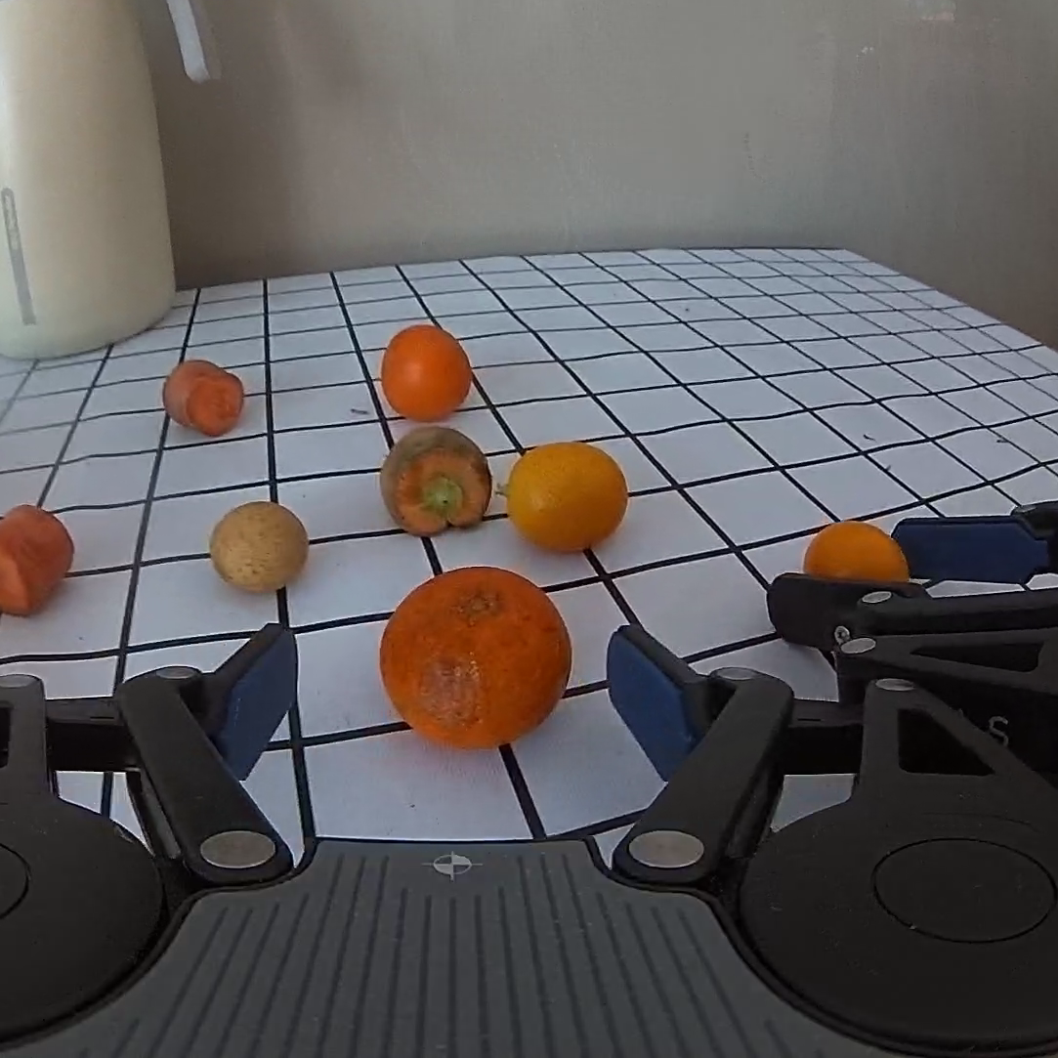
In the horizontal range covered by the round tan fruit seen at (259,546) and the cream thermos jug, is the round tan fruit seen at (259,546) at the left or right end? Right.
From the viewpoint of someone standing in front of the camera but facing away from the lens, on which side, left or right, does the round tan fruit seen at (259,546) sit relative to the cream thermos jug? Right.
